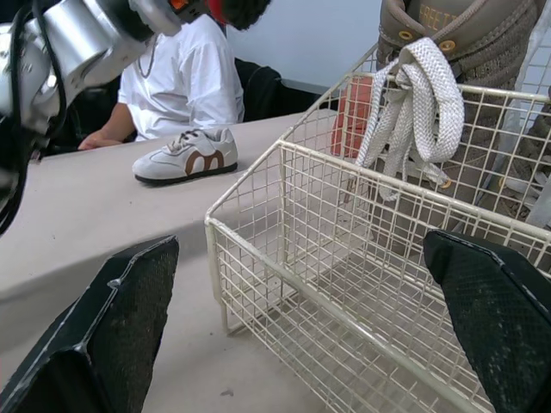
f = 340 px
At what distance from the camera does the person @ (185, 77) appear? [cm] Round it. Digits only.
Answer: 88
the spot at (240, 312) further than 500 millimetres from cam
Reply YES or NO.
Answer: NO.
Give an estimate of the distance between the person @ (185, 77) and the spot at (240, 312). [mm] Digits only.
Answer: 761
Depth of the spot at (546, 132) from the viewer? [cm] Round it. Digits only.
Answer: 21
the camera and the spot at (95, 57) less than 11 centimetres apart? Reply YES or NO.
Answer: NO.
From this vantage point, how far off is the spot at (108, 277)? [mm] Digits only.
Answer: 68
